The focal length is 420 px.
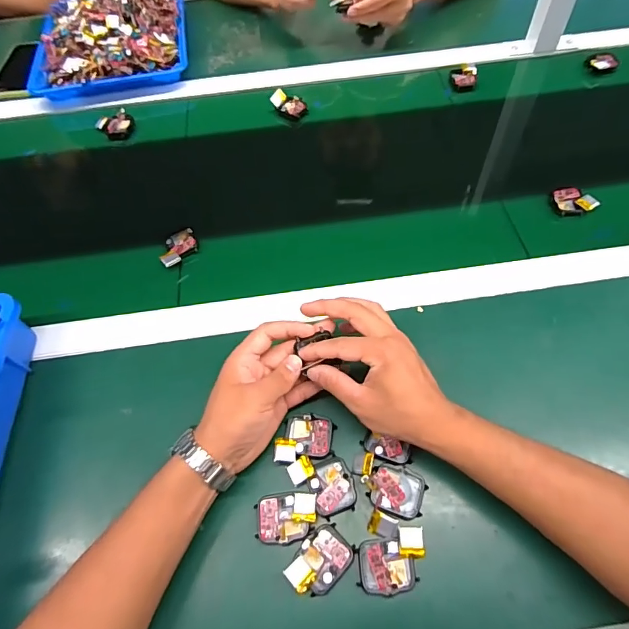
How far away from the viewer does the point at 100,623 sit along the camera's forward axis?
0.950 feet

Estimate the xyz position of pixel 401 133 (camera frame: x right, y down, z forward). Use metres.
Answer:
(0.219, -0.455, 1.043)

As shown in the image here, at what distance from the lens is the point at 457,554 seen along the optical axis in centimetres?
34.7

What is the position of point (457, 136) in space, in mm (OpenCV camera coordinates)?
(352, -437, 1014)

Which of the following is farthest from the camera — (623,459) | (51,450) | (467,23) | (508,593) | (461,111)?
(461,111)

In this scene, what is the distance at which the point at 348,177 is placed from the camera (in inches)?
43.46

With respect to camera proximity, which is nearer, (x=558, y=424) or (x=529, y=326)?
(x=558, y=424)

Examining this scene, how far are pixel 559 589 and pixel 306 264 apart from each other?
45.2cm

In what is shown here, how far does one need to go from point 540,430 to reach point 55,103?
80.3 cm

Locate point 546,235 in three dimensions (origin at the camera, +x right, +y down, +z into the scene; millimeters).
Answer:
(295, -100, 519)

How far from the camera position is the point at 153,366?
0.438 meters

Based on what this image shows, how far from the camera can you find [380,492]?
36.3 cm

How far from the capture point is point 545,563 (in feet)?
1.080

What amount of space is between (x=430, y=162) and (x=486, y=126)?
0.501ft

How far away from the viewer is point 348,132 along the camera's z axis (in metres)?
1.053

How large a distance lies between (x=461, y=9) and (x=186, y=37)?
51.7 cm

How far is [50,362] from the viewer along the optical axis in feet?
1.484

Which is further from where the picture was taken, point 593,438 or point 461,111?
point 461,111

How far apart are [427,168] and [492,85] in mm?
228

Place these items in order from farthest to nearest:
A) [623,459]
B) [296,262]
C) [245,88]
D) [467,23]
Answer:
[467,23] → [245,88] → [296,262] → [623,459]

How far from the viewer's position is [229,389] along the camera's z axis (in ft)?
1.142

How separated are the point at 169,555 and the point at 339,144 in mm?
978

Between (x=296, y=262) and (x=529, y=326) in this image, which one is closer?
(x=529, y=326)
